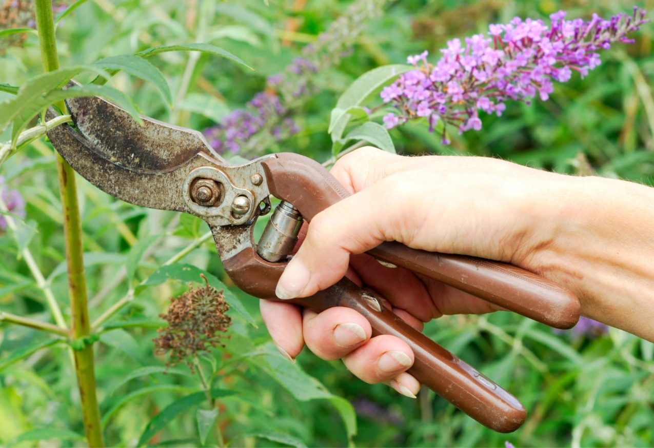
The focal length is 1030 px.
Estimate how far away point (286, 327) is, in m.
0.41
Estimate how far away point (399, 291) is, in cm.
45.3
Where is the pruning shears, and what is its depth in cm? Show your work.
Location: (302, 195)
Opposite edges: (52, 113), (573, 324)
Size in pixels = sqrt((573 - 52)^2 + (324 - 113)^2) = 562 px
True size ≈ 21.0 cm
Depth = focal length * true size / size in pixels = 1030 * 21.0 / 562 = 38.5 cm
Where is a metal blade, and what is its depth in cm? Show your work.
Location: (123, 176)
Opposite edges: (47, 135), (183, 193)
Size in pixels = sqrt((183 - 47)^2 + (193 - 135)^2) = 148 px
True size ≈ 5.5 cm
Depth = focal length * true size / size in pixels = 1030 * 5.5 / 148 = 38.3 cm
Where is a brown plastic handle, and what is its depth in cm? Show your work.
Location: (434, 265)
Opposite edges: (261, 163), (575, 320)
Size in pixels = sqrt((575 - 261)^2 + (320 - 163)^2) = 351 px
True size ≈ 12.9 cm
Depth = focal length * true size / size in pixels = 1030 * 12.9 / 351 = 37.9 cm
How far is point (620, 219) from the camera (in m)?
0.39
